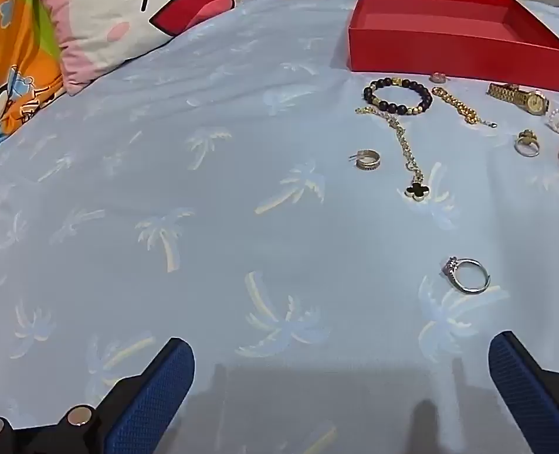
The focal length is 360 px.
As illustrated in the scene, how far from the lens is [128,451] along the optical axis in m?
0.067

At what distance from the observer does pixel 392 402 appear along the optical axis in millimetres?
131

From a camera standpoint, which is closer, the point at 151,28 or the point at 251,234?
the point at 251,234

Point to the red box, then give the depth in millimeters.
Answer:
[456,51], 295 millimeters

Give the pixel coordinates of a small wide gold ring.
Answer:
[368,159]

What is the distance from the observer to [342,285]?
17.5cm

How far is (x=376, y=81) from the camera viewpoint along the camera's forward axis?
0.310 metres

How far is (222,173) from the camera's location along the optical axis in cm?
25.7

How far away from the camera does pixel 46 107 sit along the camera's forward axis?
485 mm

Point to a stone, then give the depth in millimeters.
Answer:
[467, 275], 164 millimeters

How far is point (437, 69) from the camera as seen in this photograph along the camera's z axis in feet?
1.038

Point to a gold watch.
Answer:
[520,96]

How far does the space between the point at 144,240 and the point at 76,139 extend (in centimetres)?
22.9

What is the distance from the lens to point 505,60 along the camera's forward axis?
0.282 metres

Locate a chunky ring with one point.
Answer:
(526,143)

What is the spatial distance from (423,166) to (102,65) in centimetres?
52.6

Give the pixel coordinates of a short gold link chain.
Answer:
[461, 105]

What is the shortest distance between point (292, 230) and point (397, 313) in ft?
0.253

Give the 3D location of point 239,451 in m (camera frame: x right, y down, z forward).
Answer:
(-0.020, 0.093, 0.129)

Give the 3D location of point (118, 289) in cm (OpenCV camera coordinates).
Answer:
(-9.8, 3.7, 20.0)

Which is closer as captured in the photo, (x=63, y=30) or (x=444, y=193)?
(x=444, y=193)

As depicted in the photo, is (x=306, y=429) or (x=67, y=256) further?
(x=67, y=256)

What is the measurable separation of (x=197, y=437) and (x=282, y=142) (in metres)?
0.209
